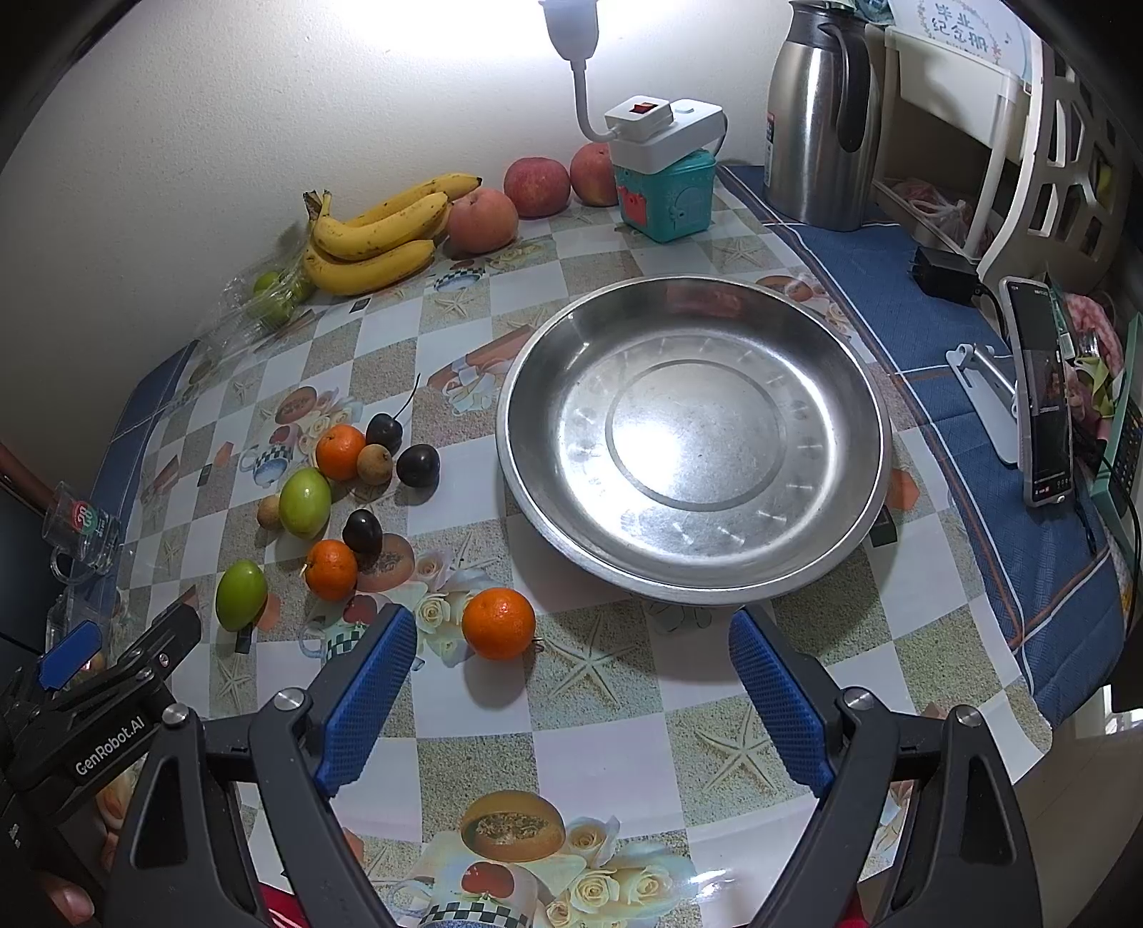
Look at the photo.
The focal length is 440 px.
Question: Should a claim that the steel dish at 868,399 takes up less space than the lone tangerine at 498,623 be corrected?
Answer: yes

Question: Is a small cleared corner of the counter enough for the steel dish at 868,399 if it's enough for the lone tangerine at 498,623?
Answer: no

Question: Panning which way, left or right, would be sensible if you want the steel dish at 868,399 centred in the shot?
Answer: right

